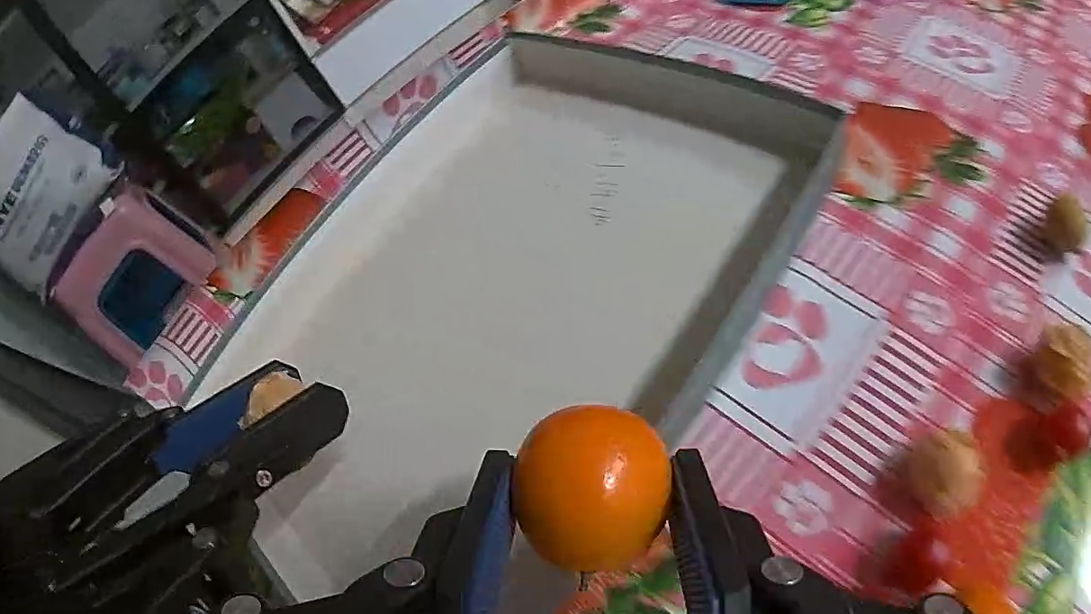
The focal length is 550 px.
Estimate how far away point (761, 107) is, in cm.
23.7
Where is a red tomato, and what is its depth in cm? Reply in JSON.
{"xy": [920, 556], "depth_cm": 13.9}
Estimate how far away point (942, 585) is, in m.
0.137
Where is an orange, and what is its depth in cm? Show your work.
Location: (590, 471)
Endpoints: (591, 406), (591, 571)
Apparent span = 571 - 406 = 165 px
Physical span ≈ 3.4 cm
Distance from the camera = focal length × physical span / apparent span = 550 × 3.4 / 165 = 11.3 cm
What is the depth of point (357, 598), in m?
0.069
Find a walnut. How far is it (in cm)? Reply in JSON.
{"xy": [945, 463], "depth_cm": 14.6}
